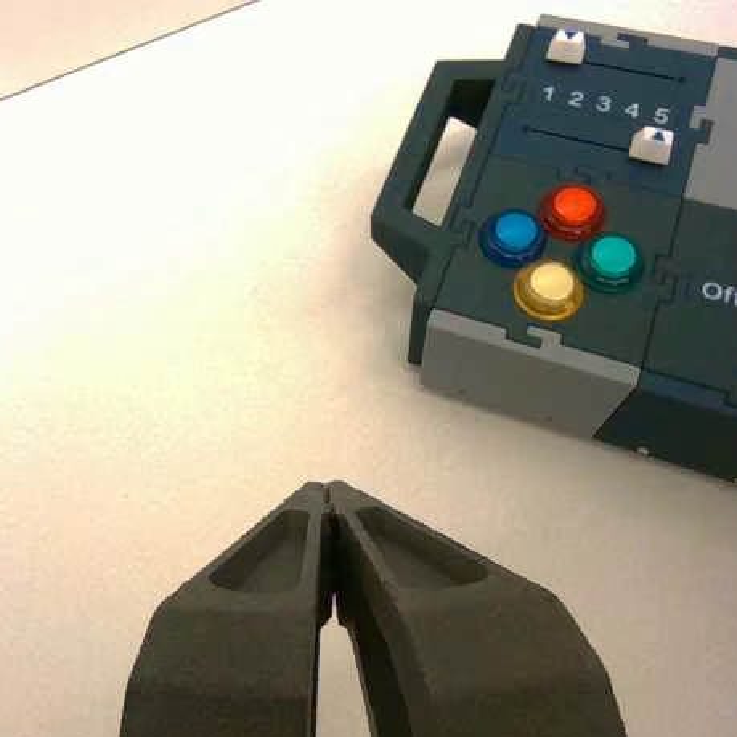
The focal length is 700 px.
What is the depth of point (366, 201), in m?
0.48
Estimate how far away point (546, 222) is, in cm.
35.6
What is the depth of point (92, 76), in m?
0.56
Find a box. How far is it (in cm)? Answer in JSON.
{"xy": [726, 320], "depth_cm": 32.7}
